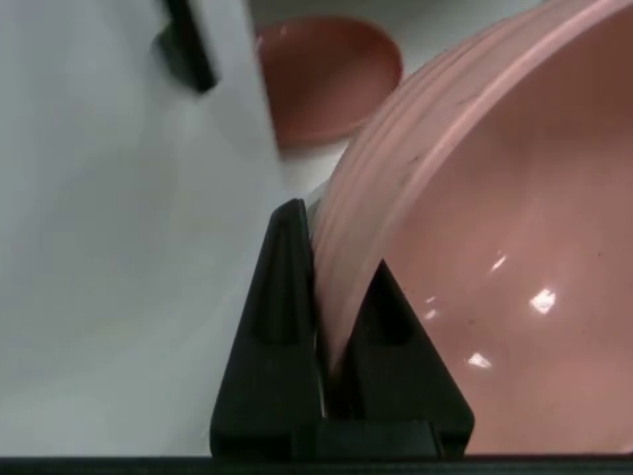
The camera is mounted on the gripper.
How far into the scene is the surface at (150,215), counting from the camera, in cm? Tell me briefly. Estimated at 21.4 centimeters.
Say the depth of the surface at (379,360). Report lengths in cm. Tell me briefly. 8.4 centimeters, roughly.
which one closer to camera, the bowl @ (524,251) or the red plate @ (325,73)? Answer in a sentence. I'd say the bowl.
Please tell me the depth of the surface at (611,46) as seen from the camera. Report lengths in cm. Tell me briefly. About 12.1 centimeters.
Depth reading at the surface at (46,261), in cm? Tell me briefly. 18.5 centimeters, roughly.
